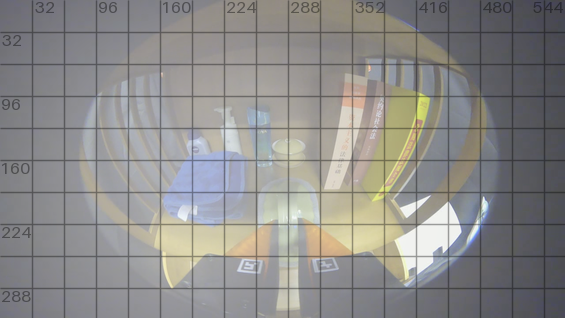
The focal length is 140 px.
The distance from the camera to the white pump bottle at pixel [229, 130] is 32.6 cm.
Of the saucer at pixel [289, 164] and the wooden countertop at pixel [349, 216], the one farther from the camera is the saucer.
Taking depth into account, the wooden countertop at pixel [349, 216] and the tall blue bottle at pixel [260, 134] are 28.1 cm apart.
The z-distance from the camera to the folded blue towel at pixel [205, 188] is 23.1 cm.
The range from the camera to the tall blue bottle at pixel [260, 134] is 32.1 cm.
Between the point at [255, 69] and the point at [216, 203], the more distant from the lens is the point at [255, 69].
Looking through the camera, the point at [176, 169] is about 31.8 cm away.
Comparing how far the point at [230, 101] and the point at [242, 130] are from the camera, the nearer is the point at [230, 101].
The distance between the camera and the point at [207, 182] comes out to 23.5 cm.
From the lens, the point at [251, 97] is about 31.0 cm away.
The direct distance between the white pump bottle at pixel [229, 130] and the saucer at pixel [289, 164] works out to 18.1 cm.
